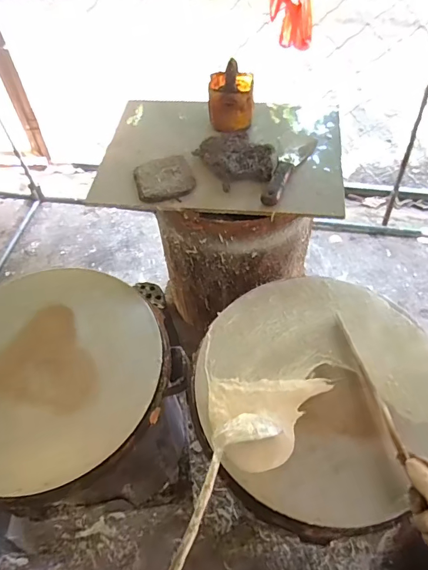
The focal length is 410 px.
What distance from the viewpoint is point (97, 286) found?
758 millimetres

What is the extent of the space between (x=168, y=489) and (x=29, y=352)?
56.1cm

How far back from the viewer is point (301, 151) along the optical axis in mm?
809

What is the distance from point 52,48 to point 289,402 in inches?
88.38

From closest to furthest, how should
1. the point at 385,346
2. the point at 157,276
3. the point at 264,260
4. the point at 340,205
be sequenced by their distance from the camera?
the point at 385,346, the point at 340,205, the point at 264,260, the point at 157,276

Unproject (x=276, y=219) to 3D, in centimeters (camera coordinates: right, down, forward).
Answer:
(11.5, -12.2, 75.2)

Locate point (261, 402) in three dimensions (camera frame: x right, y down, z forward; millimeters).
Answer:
(69, 172, 595)

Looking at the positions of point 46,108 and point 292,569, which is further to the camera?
point 46,108

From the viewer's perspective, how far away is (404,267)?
5.833ft

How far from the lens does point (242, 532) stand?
4.002ft

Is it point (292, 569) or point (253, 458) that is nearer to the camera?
point (253, 458)

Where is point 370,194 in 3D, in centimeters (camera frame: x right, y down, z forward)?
(81.1, -46.7, 210.2)

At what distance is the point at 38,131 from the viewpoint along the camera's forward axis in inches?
91.35

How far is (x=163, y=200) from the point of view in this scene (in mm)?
764

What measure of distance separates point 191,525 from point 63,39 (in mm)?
2329

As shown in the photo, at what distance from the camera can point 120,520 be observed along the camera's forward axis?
4.117 feet

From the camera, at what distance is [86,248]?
6.246ft

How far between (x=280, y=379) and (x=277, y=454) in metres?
0.110

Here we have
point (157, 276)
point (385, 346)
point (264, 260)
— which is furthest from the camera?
point (157, 276)

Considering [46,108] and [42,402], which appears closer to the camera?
[42,402]

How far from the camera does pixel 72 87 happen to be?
7.296 ft

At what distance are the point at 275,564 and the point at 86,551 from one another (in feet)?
1.828

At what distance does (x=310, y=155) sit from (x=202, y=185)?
8.81 inches
